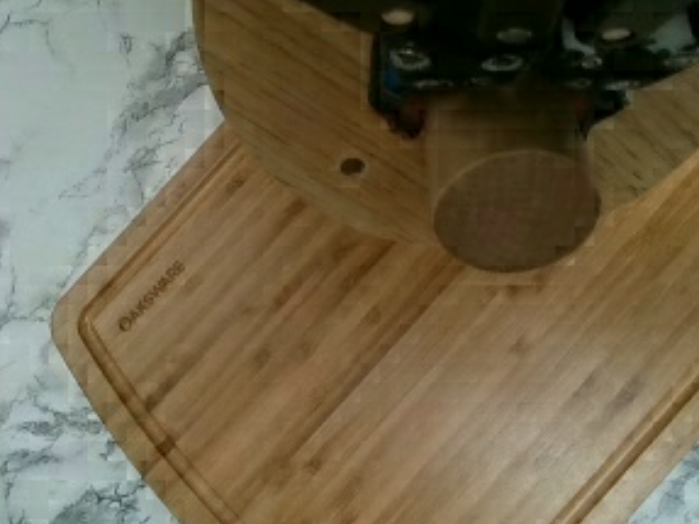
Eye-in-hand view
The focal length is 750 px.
The depth at the surface at [176, 393] is 40 centimetres.
The bare board at [400, 388] sits 38 centimetres from the camera.
From where the picture was taken, the surface at [137, 476] is about 42 centimetres away.
From the viewpoint of this photo, the surface at [15, 508] is 43 centimetres away.
The surface at [161, 369] lies at a distance from the bare board at [400, 388] of about 13 centimetres.
